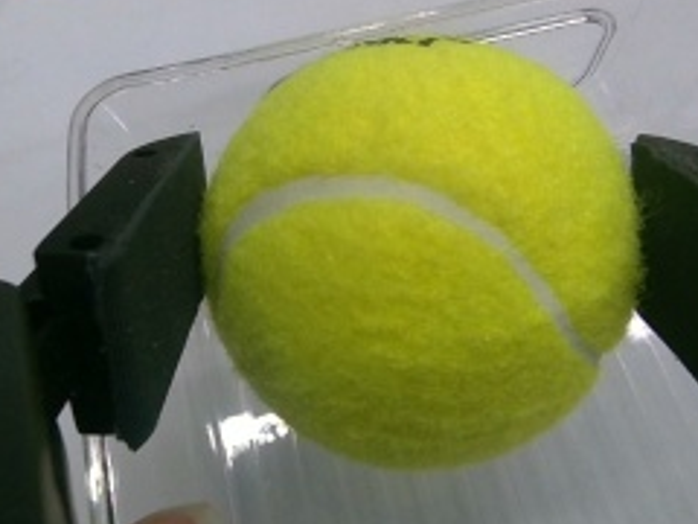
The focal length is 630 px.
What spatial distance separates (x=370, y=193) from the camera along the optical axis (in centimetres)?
6.6

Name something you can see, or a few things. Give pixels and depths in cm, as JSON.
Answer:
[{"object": "fuzzy yellow tennis ball", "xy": [420, 245], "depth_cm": 6.5}]

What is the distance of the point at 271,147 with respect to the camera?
0.243 feet

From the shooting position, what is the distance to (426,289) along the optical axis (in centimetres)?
6.6

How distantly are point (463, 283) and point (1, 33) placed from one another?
0.777 ft

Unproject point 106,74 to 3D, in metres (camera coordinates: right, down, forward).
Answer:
(-0.086, -0.067, 0.223)

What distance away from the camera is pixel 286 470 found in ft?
0.51

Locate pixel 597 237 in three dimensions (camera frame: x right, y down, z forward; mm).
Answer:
(29, -3, 71)

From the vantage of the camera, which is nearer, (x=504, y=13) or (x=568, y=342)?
(x=568, y=342)

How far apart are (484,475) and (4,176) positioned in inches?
6.86

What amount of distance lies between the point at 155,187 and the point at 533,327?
51mm

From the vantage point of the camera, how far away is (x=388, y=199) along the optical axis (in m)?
0.07

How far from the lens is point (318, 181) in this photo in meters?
0.07

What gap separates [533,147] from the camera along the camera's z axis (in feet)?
0.23

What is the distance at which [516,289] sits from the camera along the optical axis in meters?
0.07

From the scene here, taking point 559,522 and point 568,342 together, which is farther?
point 559,522

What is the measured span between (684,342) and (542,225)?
35 mm

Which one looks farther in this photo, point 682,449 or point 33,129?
point 33,129
